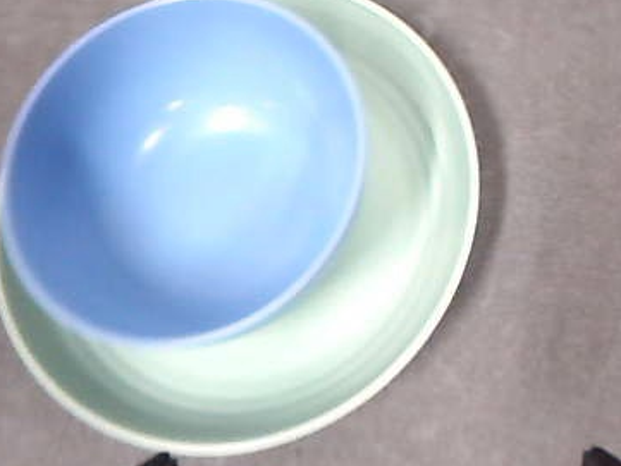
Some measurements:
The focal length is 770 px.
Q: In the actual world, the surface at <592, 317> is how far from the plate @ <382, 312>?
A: 8.2 centimeters.
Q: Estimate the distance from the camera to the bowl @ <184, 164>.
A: 35.5 centimeters.
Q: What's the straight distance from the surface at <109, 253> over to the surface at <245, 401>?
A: 8.5 centimeters.
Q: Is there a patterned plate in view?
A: No.
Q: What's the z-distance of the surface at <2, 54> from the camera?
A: 40.1 centimeters.
